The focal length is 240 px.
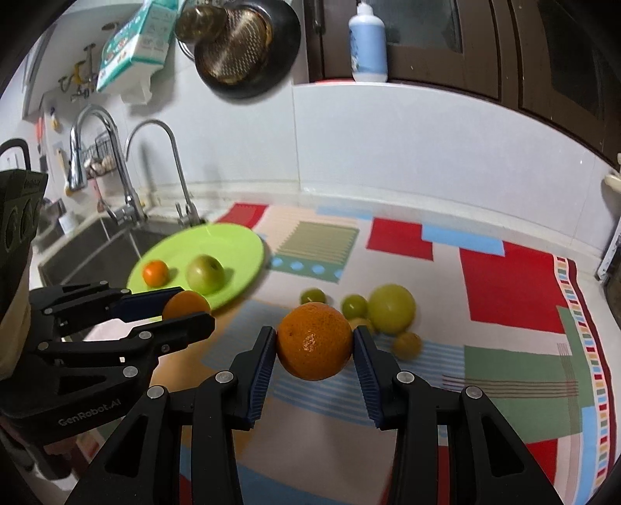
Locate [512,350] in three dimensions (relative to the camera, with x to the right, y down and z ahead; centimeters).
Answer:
(22.4, 9.4, 18.8)

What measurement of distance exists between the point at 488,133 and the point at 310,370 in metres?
0.408

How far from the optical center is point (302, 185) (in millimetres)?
443

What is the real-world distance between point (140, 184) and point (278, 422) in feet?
2.681

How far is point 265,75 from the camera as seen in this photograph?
29.9cm

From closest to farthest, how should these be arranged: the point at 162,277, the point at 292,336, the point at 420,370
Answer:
1. the point at 292,336
2. the point at 420,370
3. the point at 162,277

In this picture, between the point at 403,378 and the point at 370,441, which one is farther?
the point at 370,441

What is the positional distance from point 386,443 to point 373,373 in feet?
0.407

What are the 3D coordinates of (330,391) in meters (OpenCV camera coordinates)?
(0.014, 0.108, 0.188)

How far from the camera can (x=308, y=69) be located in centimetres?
34.4

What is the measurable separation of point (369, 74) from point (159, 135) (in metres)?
0.535

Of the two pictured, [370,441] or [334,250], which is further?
[334,250]

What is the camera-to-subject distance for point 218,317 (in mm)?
260

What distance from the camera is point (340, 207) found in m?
0.425

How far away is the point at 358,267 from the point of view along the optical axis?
32.3 centimetres

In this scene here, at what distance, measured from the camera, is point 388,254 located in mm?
340

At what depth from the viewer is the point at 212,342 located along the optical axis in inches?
9.14
